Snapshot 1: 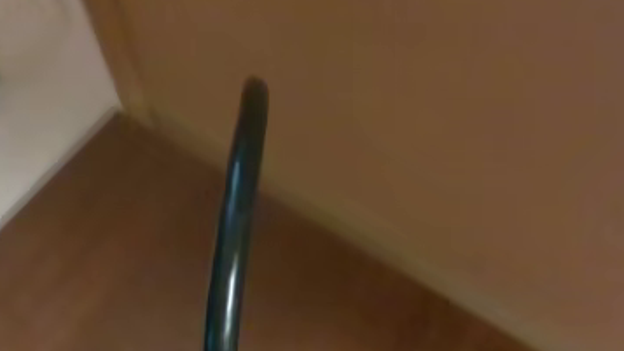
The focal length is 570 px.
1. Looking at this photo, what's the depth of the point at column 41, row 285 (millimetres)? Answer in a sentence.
That's 523mm.
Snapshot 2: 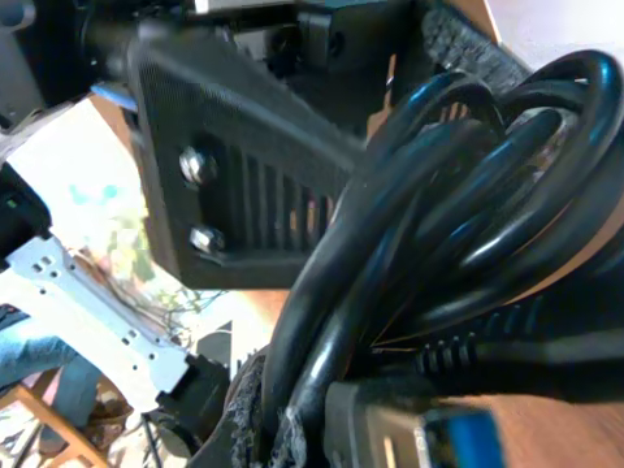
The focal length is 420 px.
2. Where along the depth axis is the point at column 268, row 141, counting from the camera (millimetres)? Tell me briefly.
Close to 87mm.
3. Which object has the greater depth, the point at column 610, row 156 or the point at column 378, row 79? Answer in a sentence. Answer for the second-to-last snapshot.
The point at column 378, row 79 is the more distant one.
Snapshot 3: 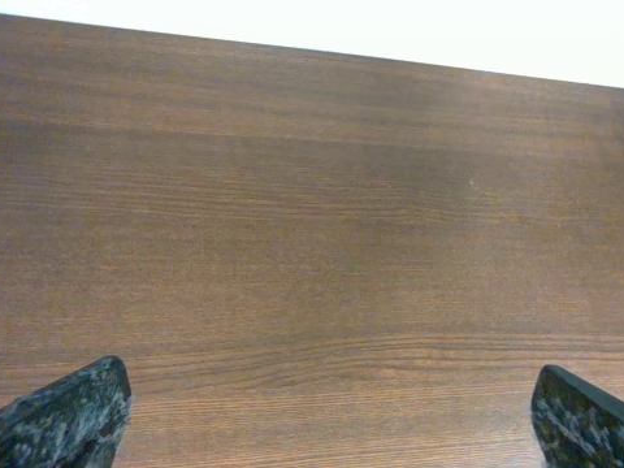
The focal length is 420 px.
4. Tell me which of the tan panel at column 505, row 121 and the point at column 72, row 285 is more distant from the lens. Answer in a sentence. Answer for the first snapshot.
The point at column 72, row 285 sits farther back.
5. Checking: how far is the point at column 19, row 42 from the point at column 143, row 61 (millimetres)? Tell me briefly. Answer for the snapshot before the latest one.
Around 142mm.
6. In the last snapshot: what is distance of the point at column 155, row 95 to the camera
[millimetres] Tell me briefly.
Roughly 496mm.
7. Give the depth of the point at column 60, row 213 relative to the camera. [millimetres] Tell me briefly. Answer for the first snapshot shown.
Somewhere near 569mm.
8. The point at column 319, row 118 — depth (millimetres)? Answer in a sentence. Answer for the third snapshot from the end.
I'd say 469mm.
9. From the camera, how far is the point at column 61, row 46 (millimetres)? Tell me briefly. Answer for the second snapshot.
Roughly 196mm from the viewpoint.
